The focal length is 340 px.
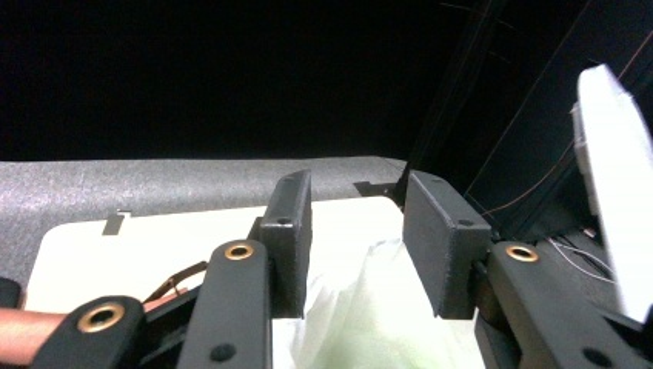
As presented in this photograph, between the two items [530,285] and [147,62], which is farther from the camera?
[147,62]

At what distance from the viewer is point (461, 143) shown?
61.23 inches

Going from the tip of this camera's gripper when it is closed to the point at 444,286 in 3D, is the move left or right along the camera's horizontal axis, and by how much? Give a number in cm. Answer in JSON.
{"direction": "right", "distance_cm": 1.9}

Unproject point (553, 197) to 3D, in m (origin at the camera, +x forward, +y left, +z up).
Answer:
(1.334, -0.914, -0.054)

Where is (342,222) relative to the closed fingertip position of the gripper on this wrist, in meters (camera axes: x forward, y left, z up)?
(0.521, -0.023, -0.065)

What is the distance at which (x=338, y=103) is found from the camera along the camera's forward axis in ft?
4.729

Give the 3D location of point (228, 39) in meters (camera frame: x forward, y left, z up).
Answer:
(1.130, 0.330, 0.492)

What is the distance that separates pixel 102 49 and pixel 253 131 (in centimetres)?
57.4

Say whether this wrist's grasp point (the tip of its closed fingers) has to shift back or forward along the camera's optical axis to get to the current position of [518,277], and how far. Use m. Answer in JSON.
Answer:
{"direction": "back", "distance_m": 0.050}

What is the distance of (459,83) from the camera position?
1.427m

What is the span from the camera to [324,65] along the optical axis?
130.3 cm

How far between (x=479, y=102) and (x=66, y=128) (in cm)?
159.9

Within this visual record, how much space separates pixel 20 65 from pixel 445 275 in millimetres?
1373

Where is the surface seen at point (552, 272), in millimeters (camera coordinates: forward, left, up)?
(63, -43, -17)

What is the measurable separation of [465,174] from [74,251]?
1.496 meters

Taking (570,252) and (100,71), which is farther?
(570,252)

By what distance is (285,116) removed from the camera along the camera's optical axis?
1399 mm

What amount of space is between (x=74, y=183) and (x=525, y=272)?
1701mm

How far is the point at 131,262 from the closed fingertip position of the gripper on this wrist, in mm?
467

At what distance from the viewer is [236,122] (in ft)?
4.430

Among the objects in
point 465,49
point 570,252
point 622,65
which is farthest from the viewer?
point 570,252

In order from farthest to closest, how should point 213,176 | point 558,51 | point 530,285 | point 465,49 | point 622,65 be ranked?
1. point 213,176
2. point 465,49
3. point 558,51
4. point 622,65
5. point 530,285

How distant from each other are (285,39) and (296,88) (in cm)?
19.9

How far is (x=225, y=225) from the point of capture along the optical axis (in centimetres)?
55.6

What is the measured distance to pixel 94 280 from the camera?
43.6cm

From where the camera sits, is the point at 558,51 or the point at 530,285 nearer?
the point at 530,285

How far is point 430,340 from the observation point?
312mm
